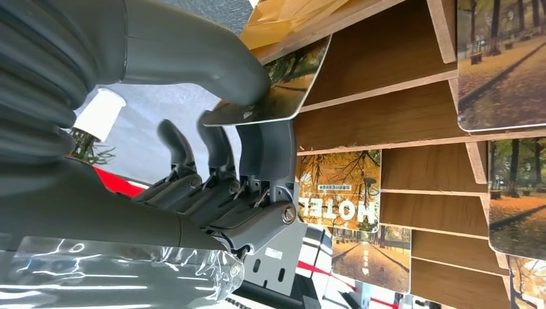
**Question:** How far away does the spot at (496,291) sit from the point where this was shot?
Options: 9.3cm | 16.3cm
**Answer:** 16.3cm

